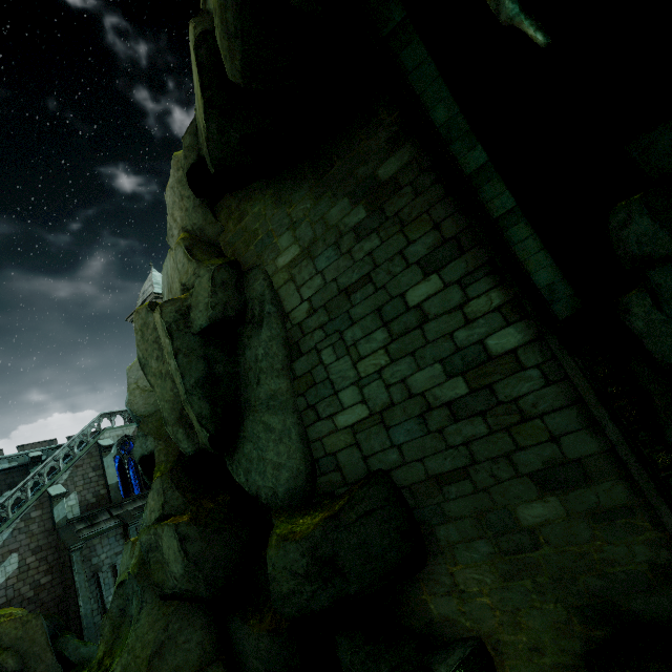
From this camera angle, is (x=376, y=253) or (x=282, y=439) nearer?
(x=376, y=253)

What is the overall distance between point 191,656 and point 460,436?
32.1ft

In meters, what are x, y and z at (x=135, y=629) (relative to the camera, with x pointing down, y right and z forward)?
(8.60, -5.86, 9.84)

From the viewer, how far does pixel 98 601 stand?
64.0 feet

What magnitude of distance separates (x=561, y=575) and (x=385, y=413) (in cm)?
427

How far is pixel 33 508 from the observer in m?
20.0

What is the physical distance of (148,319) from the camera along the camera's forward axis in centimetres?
1130

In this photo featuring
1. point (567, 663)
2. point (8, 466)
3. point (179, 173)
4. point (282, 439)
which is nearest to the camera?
point (567, 663)

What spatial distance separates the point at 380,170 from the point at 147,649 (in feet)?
47.2

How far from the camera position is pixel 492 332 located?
22.3 feet

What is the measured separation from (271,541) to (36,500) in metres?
21.4

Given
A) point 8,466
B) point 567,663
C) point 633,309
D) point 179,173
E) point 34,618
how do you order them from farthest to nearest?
point 8,466
point 34,618
point 179,173
point 567,663
point 633,309

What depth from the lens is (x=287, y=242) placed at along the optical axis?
9703 millimetres

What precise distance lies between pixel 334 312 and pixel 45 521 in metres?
23.9

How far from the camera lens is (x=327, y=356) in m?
8.87

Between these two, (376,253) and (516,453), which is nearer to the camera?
(516,453)

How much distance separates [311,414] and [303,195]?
6063mm

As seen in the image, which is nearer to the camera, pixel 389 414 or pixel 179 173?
pixel 389 414

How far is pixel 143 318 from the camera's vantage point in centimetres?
1141

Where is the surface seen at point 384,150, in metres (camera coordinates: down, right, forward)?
(-4.50, 1.19, 8.16)

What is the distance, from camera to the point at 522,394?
649 centimetres

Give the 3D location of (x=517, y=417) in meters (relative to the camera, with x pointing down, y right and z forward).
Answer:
(1.58, 3.52, 6.53)

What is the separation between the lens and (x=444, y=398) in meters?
7.25
